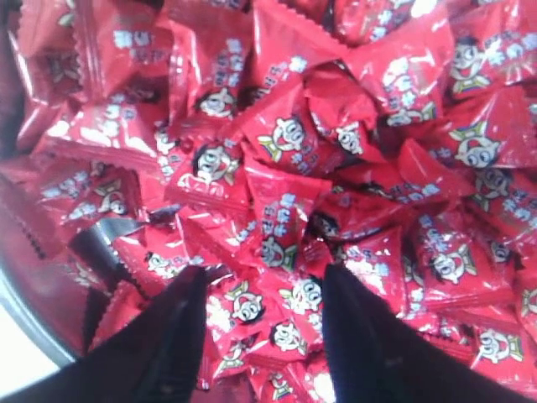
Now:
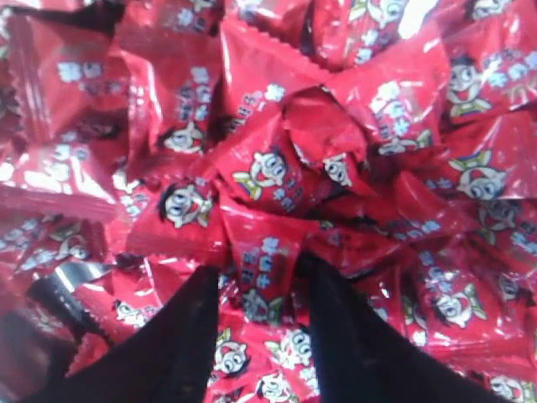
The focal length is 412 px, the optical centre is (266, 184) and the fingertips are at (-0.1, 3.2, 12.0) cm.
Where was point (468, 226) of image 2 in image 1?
[464, 191]
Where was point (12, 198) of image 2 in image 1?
[69, 150]
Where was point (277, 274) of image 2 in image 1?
[292, 225]
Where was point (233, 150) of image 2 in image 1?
[259, 116]
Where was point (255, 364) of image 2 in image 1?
[269, 314]
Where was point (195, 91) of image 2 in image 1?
[229, 60]
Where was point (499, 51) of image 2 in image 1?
[499, 33]
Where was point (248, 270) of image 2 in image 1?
[268, 221]
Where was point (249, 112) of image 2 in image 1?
[274, 82]
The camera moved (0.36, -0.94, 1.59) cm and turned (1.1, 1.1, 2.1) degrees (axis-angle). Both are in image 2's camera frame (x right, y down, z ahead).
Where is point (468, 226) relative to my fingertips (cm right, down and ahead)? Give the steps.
In image 1: (464, 191)
Lens distortion: small
With the camera's turn undone = (464, 191) rotated by (-1.1, -1.1, -2.1) degrees = (455, 192)
Parallax in y = 192 − 226 = -34 px
Pixels from centre = 192 − 184 = 8 px
Depth = (focal length × move down − pixels from centre × move ahead) / parallax = (412 × (-0.94) − 8 × 1.59) / (-34) = (-387.28 − 12.72) / (-34) = -400 / (-34) = 11.8 cm
Right of the camera = (x − centre x) × depth / focal length = (468 − 266) × 11.8 / 412 = 5.8 cm
Down from the camera = (y − centre y) × depth / focal length = (226 − 184) × 11.8 / 412 = 1.2 cm
From the fingertips = (right, down, depth) − fingertips = (5.8, 1.2, 11.8) − (-0.1, 3.2, 12.0) = (5.9, -2.0, -0.2) cm
Between the fingers? no
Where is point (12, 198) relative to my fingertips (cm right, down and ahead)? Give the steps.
In image 1: (69, 150)
Lens distortion: small
With the camera's turn undone = (69, 150) rotated by (-1.1, -1.1, -2.1) degrees = (58, 165)
Parallax in x = 58 − 12 = 46 px
Pixels from centre = 58 − 266 = -208 px
Depth = (focal length × move right − pixels from centre × move ahead) / parallax = (412 × 0.36 − (-208) × 1.59) / 46 = (148.32 − (-330.72)) / 46 = 479.04 / 46 = 10.4 cm
Right of the camera = (x − centre x) × depth / focal length = (12 − 266) × 10.4 / 412 = -6.4 cm
Down from the camera = (y − centre y) × depth / focal length = (198 − 184) × 10.4 / 412 = 0.4 cm
From the fingertips = (right, down, depth) − fingertips = (-6.4, 0.4, 10.4) − (-0.1, 3.2, 12.0) = (-6.3, -2.8, -1.6) cm
Between the fingers? no
